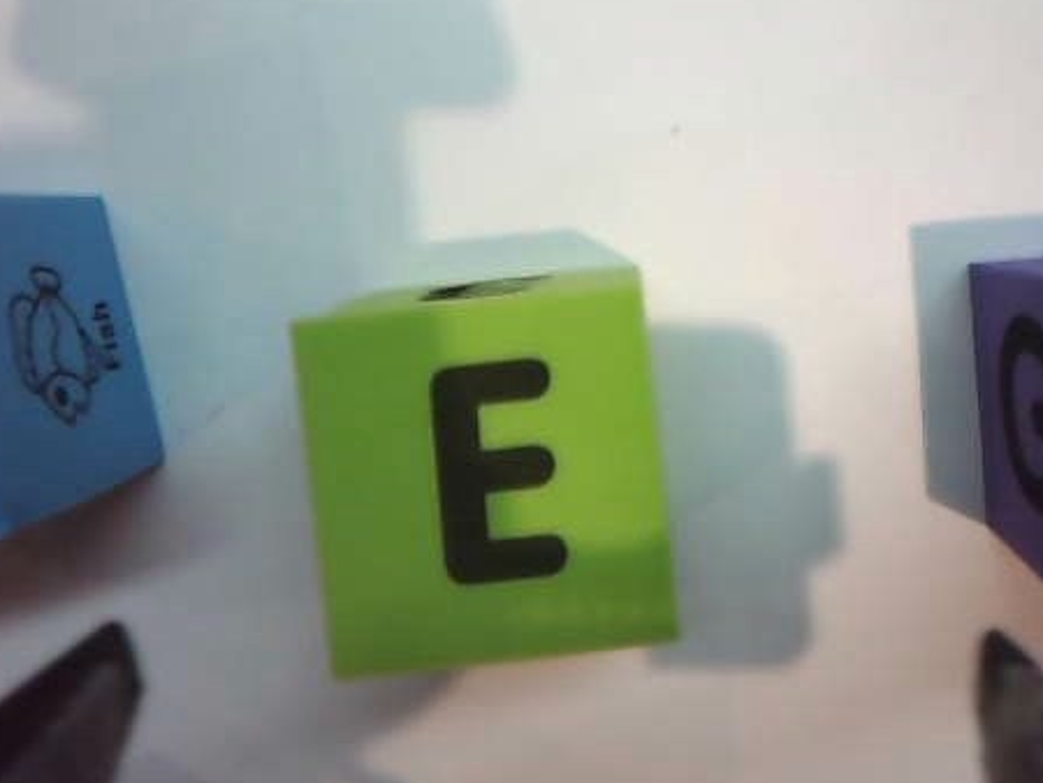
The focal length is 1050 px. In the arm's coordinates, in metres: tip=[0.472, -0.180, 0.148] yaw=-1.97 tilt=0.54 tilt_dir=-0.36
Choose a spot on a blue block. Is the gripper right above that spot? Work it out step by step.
Blue block: at (22, 406)
Spot straight below the gripper: (594, 529)
Offset right in the picture ≈ -0.086 m
Offset up in the picture ≈ 0.014 m
Picture right, in the arm's axes = (cos(yaw), sin(yaw)) = (cos(-1.97), sin(-1.97)) = (-0.389, -0.921)
Picture up, in the arm's axes = (-sin(yaw), cos(yaw)) = (0.921, -0.389)
Move = offset right × picture right + offset up × picture up = -0.086 × (-0.389, -0.921) + 0.014 × (0.921, -0.389) = (0.046, 0.074) m
Goal = tip + move = (0.472, -0.180) + (0.046, 0.074) = (0.518, -0.106) m
Length of the move = √(0.046² + 0.074²) = 0.087 m
Lined up (within 0.02 m)? 0.087 ≥ 0.02, so no
